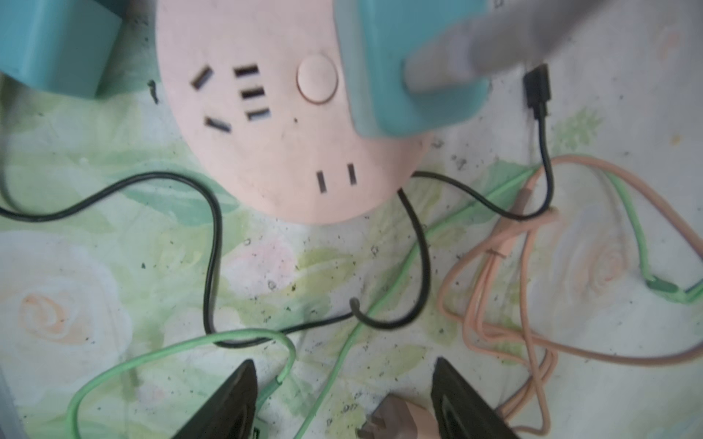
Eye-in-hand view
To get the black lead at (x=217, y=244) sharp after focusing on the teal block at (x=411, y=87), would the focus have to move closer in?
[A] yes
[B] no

B

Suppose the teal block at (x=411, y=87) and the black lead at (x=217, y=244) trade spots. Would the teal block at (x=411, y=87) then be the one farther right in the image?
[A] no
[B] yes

A

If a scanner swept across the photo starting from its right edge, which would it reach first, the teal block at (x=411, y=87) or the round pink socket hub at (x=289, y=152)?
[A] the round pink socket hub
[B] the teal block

B

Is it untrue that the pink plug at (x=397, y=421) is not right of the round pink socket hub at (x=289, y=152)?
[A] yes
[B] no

A

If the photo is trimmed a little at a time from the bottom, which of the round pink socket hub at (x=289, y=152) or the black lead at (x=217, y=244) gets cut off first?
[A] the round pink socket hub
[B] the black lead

B

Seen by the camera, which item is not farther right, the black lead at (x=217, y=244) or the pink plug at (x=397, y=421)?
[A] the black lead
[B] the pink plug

A

